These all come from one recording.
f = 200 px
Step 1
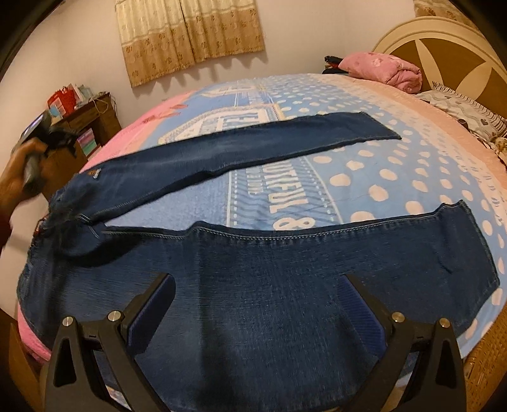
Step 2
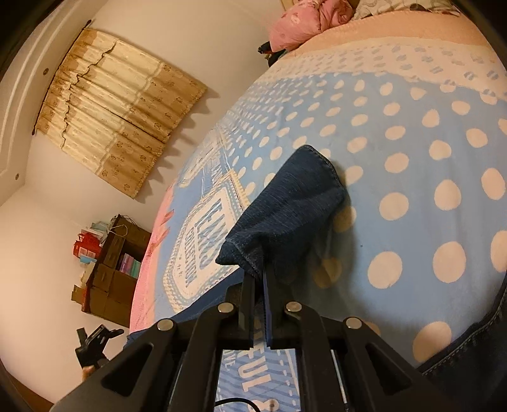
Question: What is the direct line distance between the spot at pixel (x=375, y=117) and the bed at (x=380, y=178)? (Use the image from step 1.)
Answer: roughly 340 mm

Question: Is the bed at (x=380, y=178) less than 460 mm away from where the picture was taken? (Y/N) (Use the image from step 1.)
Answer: Y

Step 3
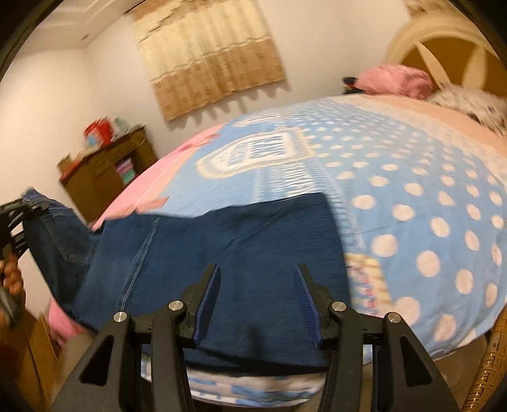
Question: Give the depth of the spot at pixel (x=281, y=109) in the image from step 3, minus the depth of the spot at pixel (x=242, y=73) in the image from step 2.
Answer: -517 mm

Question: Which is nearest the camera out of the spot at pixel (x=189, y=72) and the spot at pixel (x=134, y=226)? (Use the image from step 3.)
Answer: the spot at pixel (x=134, y=226)

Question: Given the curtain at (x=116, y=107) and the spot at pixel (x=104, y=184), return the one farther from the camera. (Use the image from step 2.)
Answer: the spot at pixel (x=104, y=184)

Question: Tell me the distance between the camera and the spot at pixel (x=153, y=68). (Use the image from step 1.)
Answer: roughly 1403 mm

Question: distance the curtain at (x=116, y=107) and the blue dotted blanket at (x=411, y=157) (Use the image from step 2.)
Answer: roughly 2333 mm

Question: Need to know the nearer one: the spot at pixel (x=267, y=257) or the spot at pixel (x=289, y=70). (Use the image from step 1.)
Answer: the spot at pixel (x=267, y=257)

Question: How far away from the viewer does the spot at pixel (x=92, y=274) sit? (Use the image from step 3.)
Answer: roughly 234 mm

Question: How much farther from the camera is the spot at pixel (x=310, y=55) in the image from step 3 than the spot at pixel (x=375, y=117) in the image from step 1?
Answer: 1150 mm

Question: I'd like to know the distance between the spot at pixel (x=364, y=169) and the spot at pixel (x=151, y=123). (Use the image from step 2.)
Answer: roughly 2076 mm

